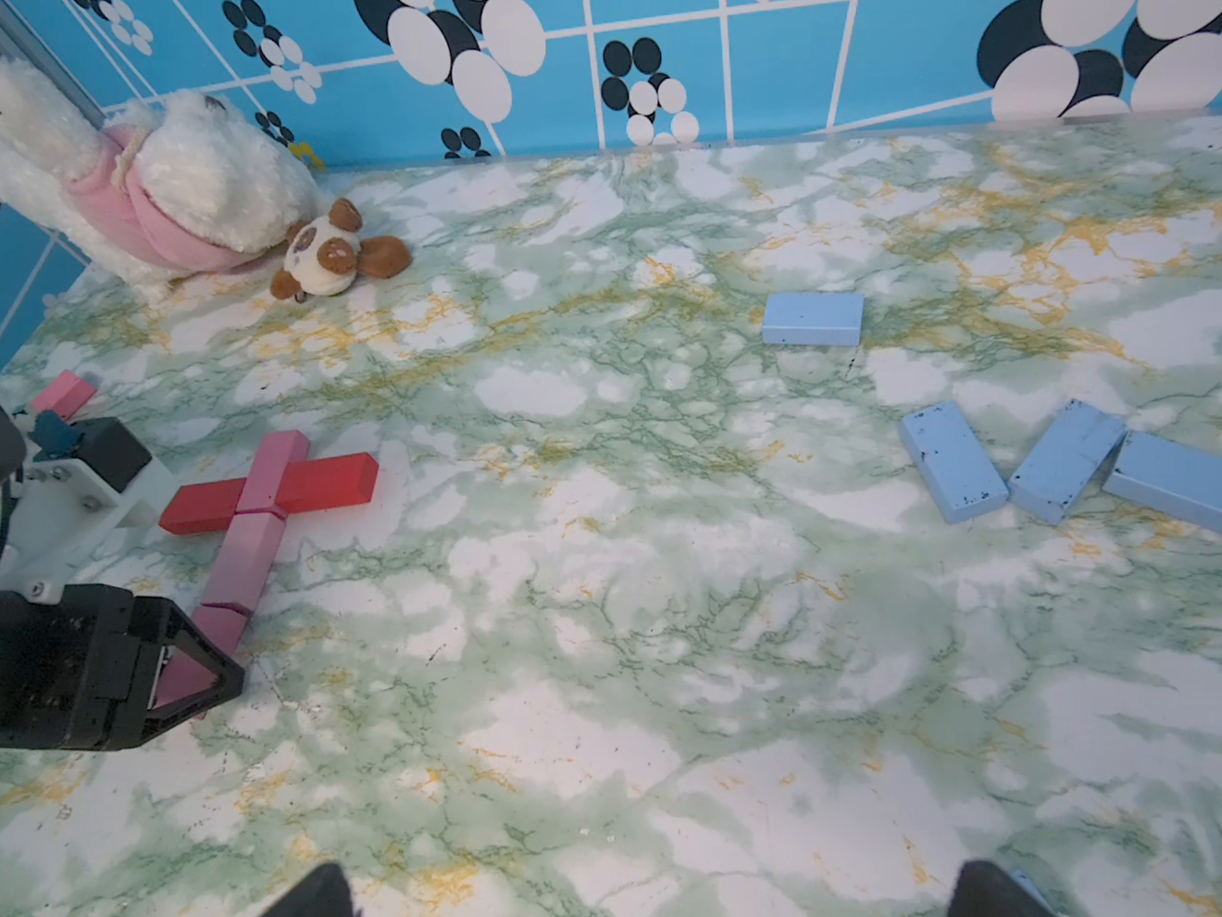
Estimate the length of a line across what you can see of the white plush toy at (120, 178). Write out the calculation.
True span: about 14.4 cm
Opposite edges: (77, 243), (178, 94)
Apparent span = sqrt((178 - 77)^2 + (243 - 94)^2) = 180 px
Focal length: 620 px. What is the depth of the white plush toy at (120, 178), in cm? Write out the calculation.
Distance = focal length * true span / apparent span = 620 * 14.4 / 180 = 49.6 cm
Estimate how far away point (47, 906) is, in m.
0.321
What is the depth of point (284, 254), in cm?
55.5
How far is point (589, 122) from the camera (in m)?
0.564
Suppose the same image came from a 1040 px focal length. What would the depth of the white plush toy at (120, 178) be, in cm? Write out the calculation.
Distance = focal length * true span / apparent span = 1040 * 14.4 / 180 = 83.2 cm
